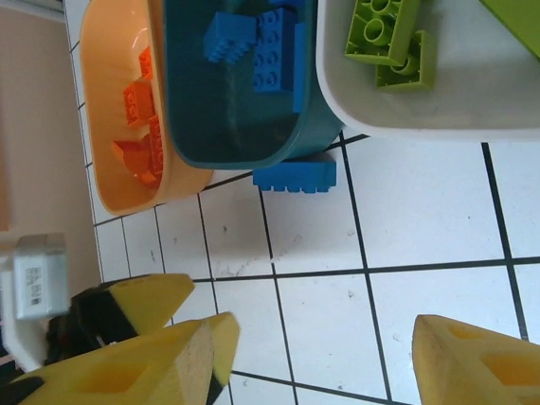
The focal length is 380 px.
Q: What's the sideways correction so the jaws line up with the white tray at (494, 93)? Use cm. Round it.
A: Measured left/right from the fingertips, the white tray sits 11 cm to the right.
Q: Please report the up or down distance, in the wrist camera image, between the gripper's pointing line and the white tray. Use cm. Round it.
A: From the hand camera's perspective, the white tray is offset from the gripper centerline by 3 cm up.
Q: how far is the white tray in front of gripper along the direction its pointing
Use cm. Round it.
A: To be level with the white tray, the gripper must still advance 16 cm.
